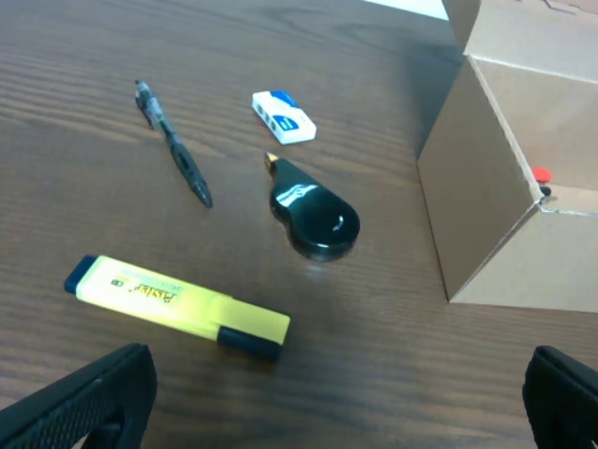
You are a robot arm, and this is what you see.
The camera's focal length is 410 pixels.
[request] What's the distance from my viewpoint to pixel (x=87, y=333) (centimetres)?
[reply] 21.3 cm
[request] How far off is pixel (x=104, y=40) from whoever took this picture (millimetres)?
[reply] 377 mm
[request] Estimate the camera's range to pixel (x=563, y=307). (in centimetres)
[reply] 25.9 cm
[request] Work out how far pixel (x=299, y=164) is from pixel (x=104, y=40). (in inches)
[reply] 8.6 in
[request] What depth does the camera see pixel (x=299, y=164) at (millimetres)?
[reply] 314 mm
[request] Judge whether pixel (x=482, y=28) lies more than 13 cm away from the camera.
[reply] yes
